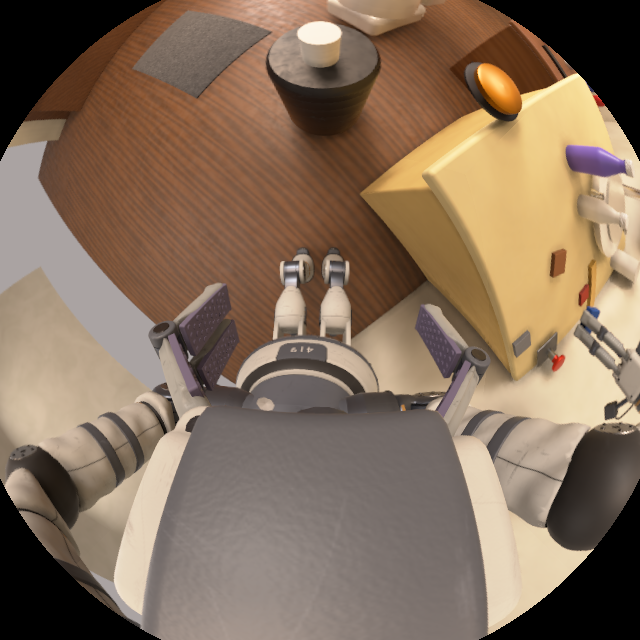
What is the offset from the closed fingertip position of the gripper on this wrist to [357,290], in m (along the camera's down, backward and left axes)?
(-0.173, -1.137, -0.221)

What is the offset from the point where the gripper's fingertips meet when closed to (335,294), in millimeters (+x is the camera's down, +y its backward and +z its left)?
(-81, -576, -48)

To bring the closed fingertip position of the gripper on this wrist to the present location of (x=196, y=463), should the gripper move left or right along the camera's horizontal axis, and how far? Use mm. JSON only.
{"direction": "left", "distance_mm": 16}

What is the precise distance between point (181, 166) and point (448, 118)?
5.110 ft

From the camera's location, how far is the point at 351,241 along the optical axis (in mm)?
1114

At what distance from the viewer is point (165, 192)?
3.035ft

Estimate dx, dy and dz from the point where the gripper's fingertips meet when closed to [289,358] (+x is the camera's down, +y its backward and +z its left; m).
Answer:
(0.071, -0.239, 0.057)

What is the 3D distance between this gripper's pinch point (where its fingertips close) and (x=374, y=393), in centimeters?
22.2

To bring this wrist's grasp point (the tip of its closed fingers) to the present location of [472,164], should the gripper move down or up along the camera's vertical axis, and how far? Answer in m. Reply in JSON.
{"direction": "up", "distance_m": 0.240}

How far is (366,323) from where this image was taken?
139.2cm

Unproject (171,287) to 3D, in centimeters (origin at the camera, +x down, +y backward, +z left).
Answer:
(-23.3, -127.7, 106.4)

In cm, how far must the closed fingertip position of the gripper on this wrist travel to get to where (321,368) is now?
24.2

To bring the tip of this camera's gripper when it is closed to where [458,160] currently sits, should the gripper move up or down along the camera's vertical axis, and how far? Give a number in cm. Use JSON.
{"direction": "up", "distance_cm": 23.9}

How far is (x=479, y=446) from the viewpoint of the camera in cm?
3.3

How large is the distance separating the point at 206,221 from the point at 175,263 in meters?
0.386

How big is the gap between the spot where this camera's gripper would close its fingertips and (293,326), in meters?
0.564

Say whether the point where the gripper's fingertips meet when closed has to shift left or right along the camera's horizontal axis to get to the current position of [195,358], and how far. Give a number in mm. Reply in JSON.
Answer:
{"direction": "left", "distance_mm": 71}

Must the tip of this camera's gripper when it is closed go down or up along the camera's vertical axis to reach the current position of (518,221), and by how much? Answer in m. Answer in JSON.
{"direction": "up", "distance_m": 0.179}

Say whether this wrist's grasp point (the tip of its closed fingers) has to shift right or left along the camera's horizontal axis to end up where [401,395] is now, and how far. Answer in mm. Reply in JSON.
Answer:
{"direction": "right", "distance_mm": 123}

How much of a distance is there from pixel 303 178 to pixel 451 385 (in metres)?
1.154
